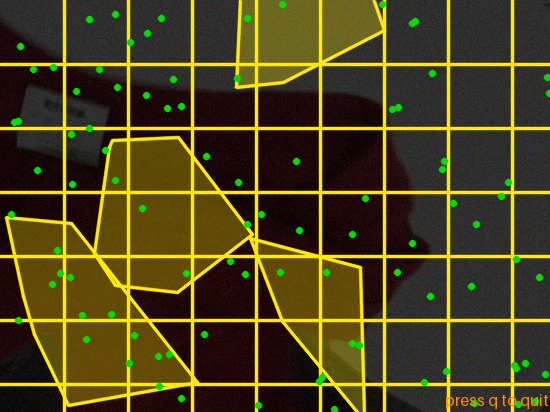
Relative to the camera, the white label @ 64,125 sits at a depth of 19 cm.
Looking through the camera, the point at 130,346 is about 22 cm away.
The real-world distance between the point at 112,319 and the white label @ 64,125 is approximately 7 cm.
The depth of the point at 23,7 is 19 cm.
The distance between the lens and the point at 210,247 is 21 cm.
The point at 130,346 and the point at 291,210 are 7 cm apart.
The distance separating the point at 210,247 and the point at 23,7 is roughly 9 cm.
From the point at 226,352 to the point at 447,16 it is 13 cm.
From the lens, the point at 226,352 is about 22 cm away.
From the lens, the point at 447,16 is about 20 cm away.
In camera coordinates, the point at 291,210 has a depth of 21 cm.
